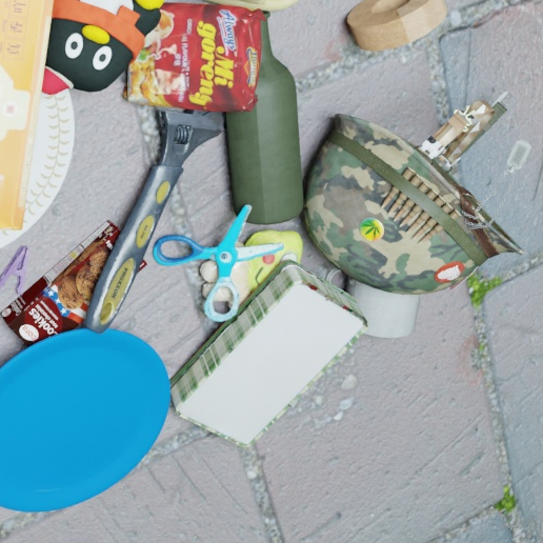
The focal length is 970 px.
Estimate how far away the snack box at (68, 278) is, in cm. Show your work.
Endpoints: (7, 325), (120, 229)
Actual size ≈ 14.6 cm
Apparent size = √((120 - 7)² + (325 - 229)²) = 148 px
Distance = focal length × actual size / apparent size = 970 × 14.6 / 148 = 95.7 cm
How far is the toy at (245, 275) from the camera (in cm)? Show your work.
Endpoints: (201, 293), (301, 235)
Actual size ≈ 12.2 cm
Apparent size = √((301 - 201)² + (293 - 235)²) = 116 px
Distance = focal length × actual size / apparent size = 970 × 12.2 / 116 = 102.0 cm
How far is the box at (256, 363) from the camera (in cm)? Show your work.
Endpoints: (334, 284), (196, 425)
Actual size ≈ 20.7 cm
Apparent size = √((334 - 196)² + (425 - 284)²) = 197 px
Distance = focal length × actual size / apparent size = 970 × 20.7 / 197 = 101.9 cm
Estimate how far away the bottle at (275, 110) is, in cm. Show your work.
Endpoints: (264, 13), (279, 222)
Actual size ≈ 20.7 cm
Apparent size = √((279 - 264)² + (222 - 13)²) = 210 px
Distance = focal length × actual size / apparent size = 970 × 20.7 / 210 = 95.6 cm
